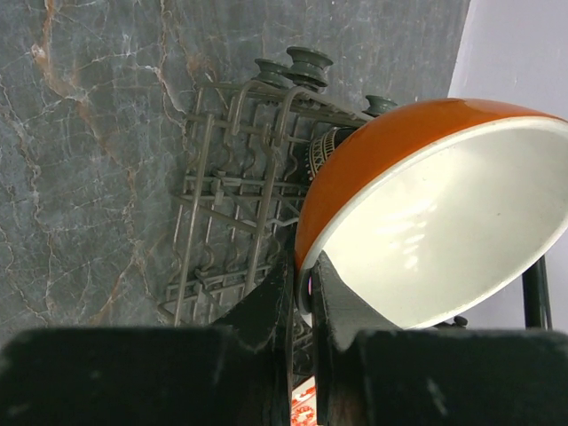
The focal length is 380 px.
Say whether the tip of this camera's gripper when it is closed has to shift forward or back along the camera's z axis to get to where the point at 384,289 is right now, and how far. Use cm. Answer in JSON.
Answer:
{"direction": "forward", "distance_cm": 3.5}

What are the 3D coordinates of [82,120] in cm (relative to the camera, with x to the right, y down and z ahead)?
(-11.3, -5.2, 22.2)

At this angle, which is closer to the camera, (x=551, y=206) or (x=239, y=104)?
(x=551, y=206)

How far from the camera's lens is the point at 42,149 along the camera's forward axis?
211 millimetres

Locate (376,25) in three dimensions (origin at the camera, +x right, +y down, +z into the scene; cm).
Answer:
(10.6, -21.3, 42.9)

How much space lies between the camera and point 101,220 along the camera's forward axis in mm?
248

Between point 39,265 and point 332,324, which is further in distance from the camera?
point 39,265

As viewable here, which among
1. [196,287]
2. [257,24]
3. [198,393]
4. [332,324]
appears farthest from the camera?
[196,287]

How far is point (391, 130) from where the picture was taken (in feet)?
0.379

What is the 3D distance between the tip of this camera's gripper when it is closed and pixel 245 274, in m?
0.230

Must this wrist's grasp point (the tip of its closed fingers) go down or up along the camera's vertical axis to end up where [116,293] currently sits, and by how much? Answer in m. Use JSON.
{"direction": "down", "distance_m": 0.038}

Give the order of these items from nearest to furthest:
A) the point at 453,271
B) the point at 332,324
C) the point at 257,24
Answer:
1. the point at 332,324
2. the point at 453,271
3. the point at 257,24

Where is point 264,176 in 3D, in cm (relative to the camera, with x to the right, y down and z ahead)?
(-1.8, -3.4, 35.4)

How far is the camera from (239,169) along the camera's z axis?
1.074 feet

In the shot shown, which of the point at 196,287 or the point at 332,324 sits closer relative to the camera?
the point at 332,324

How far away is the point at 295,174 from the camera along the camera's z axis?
387 mm

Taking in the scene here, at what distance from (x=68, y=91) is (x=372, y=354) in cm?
23.1

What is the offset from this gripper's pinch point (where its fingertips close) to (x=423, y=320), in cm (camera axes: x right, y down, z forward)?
(6.0, 3.5, 3.1)

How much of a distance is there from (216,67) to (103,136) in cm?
9.5

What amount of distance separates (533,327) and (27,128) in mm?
648

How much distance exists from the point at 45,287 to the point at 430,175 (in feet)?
0.738

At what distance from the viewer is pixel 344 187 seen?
11.3 cm

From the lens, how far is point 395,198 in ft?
0.588

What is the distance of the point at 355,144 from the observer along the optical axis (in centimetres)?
12.2

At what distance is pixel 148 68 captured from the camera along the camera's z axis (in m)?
0.243

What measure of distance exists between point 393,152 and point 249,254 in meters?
0.277

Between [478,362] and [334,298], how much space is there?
0.209ft
